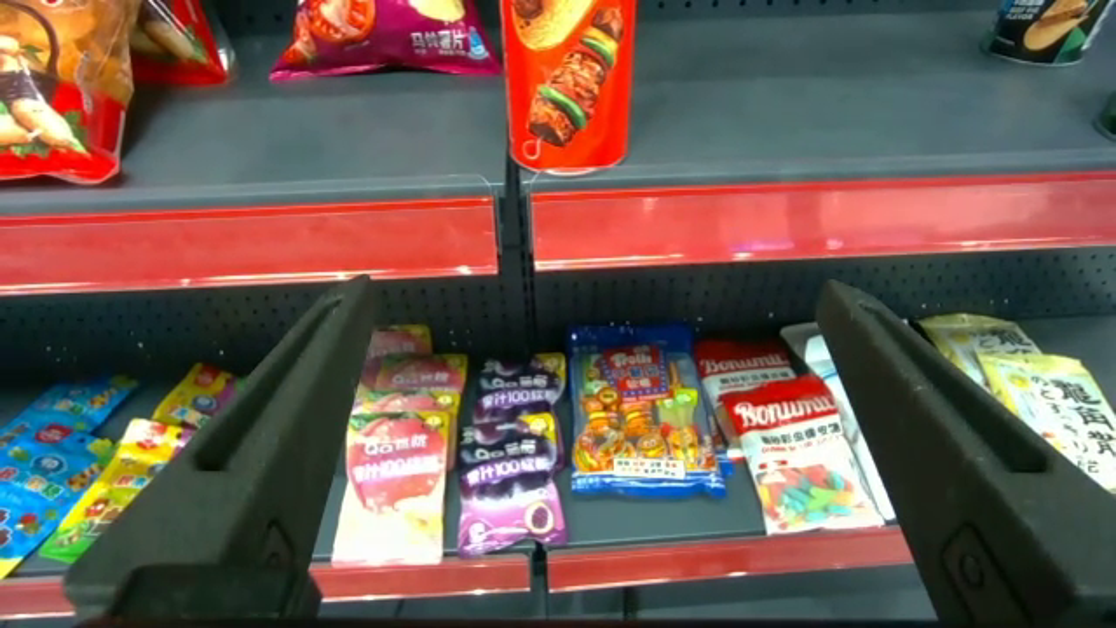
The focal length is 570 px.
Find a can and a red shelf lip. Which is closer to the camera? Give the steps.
Can: pixel (567, 35), depth ≈ 25.4 cm
Red shelf lip: pixel (1008, 211), depth ≈ 29.8 cm
Compare the depths: 25.4 < 29.8
Answer: can
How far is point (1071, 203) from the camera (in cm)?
29.8
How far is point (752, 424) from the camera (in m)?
0.64
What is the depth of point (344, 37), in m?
0.40
